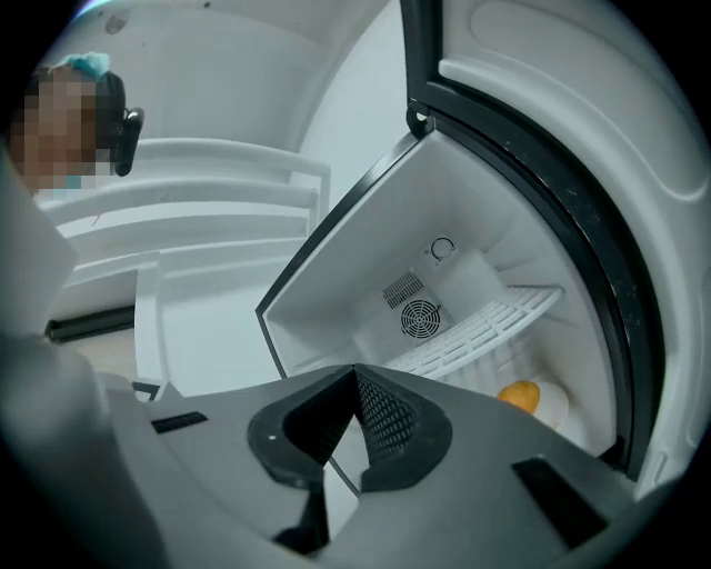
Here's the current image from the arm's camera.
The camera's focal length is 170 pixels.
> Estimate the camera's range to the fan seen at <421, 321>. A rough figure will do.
about 34 centimetres
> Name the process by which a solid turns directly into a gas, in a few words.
Sublimation
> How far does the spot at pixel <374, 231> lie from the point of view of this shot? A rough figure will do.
about 23 centimetres
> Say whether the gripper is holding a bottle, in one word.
No
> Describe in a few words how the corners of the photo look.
Dark, with a rounded fisheye vignette
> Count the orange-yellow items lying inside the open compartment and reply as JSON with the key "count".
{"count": 1}
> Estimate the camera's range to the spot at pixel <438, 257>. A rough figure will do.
about 32 centimetres
